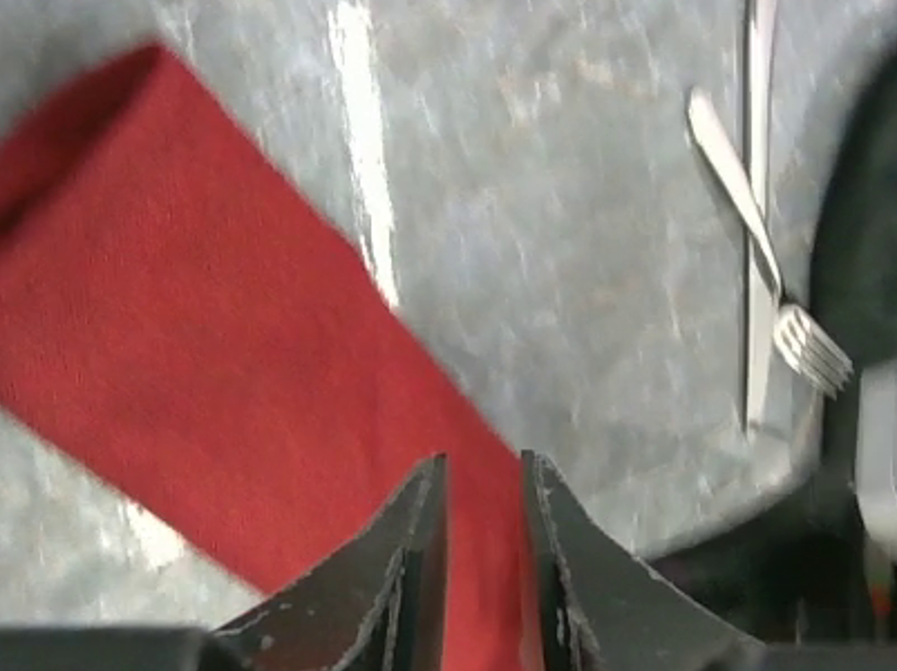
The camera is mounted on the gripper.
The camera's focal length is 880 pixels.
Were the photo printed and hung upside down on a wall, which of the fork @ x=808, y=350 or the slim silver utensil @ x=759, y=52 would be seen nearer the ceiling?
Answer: The fork.
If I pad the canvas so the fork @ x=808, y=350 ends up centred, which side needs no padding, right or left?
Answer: Left.
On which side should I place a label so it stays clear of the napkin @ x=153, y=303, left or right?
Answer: Right.
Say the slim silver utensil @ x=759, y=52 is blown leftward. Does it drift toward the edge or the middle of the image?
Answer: The middle.
